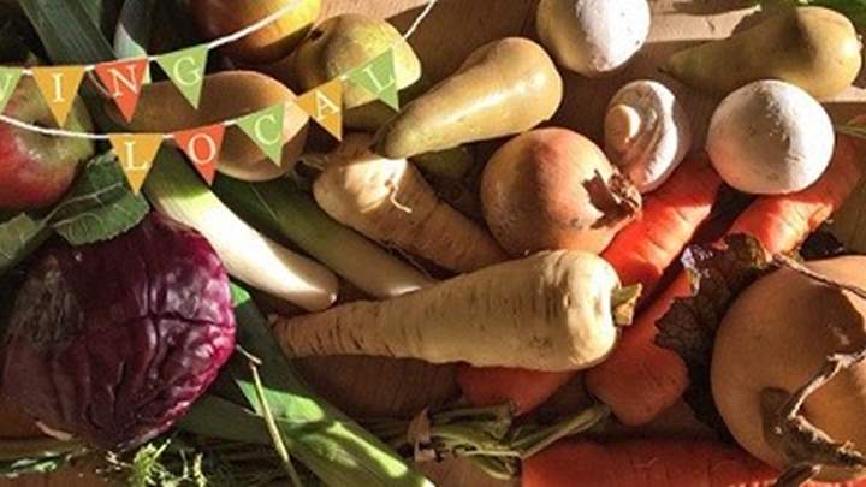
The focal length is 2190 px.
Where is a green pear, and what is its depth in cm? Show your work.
Pixel: (777, 55)
Opposite edges: (662, 70), (859, 43)
Size in the image = √((859 - 662)² + (70 - 43)²) = 199 px
Actual size ≈ 10.7 cm
Depth = focal length · actual size / size in the image = 2190 · 10.7 / 199 = 117.8 cm
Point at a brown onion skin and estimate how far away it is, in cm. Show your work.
Pixel: (555, 194)
Opposite edges: (481, 184), (639, 205)
Size in the image = √((639 - 481)² + (205 - 184)²) = 159 px
Actual size ≈ 8.3 cm
Depth = focal length · actual size / size in the image = 2190 · 8.3 / 159 = 114.3 cm
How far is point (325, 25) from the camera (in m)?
1.156
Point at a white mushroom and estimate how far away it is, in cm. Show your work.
Pixel: (770, 138)
Opposite edges: (707, 137), (835, 140)
Size in the image = √((835 - 707)² + (140 - 137)²) = 128 px
Actual size ≈ 6.7 cm
Depth = focal length · actual size / size in the image = 2190 · 6.7 / 128 = 114.6 cm
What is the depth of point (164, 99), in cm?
112.6
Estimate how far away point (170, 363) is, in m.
1.121
